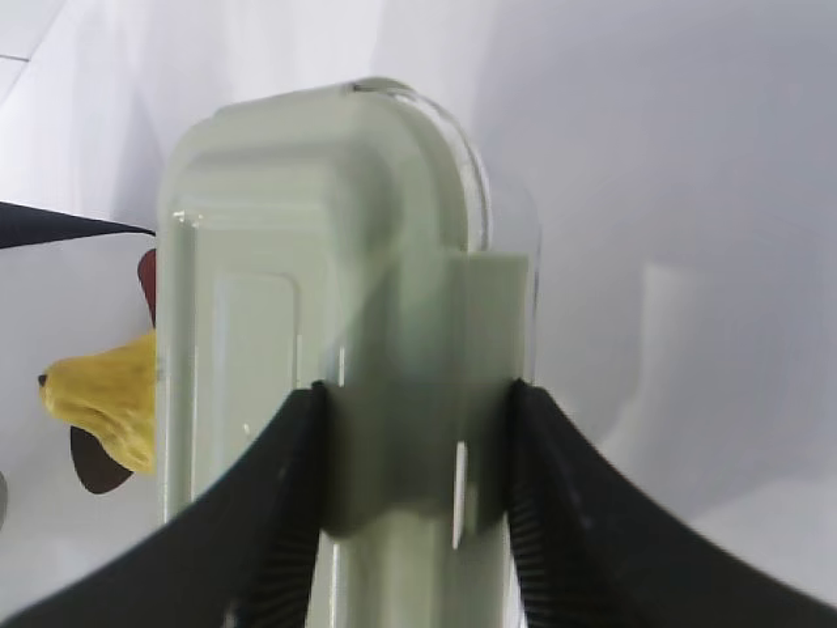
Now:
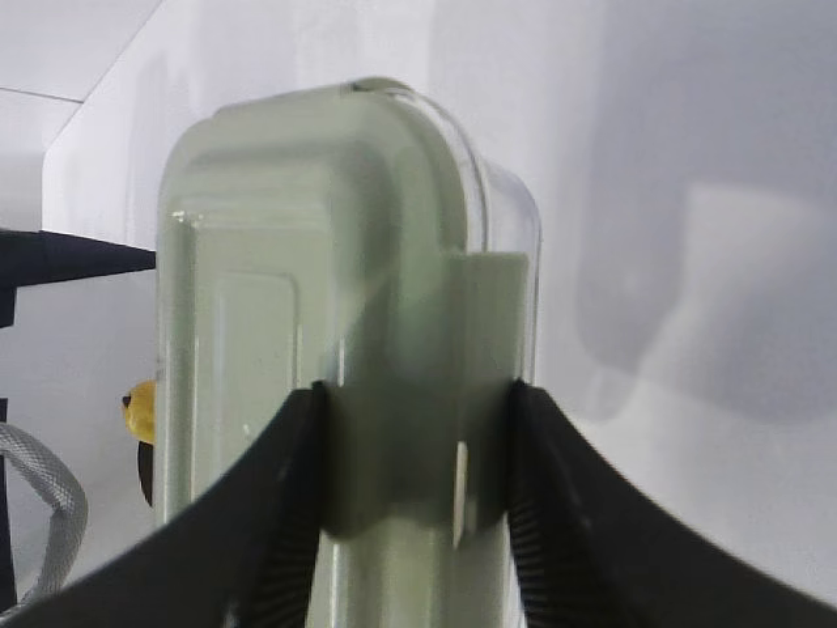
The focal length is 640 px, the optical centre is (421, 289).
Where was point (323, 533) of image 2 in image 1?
on the gripper
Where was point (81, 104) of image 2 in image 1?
[26, 62]
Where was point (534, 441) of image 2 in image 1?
on the gripper
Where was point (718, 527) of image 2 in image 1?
hidden
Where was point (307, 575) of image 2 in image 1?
on the gripper
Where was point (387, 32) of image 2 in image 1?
out of view
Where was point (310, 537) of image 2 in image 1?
on the gripper
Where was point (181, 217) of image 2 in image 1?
moved
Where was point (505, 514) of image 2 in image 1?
on the gripper
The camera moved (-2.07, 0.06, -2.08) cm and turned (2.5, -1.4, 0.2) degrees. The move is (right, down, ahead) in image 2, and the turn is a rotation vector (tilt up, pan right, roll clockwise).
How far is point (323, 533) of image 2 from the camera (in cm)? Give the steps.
In image 1: it moves with the camera, so can't triangulate
Depth ≈ 10.6 cm
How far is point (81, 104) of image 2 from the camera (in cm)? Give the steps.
In image 1: (26, 62)
Lens distortion: small
Without the rotation = (26, 62) rotated by (-2.5, 1.4, -0.2) degrees = (52, 97)
Parallax in x = 52 - 81 = -29 px
Pixels from centre = 52 - 421 = -369 px
Depth = (focal length * move right - pixels from centre * move ahead) / parallax = (640 * (-2.07) - (-369) * (-2.08)) / (-29) = (-1324.8 - 767.52) / (-29) = -2092.32 / (-29) = 72.1 cm
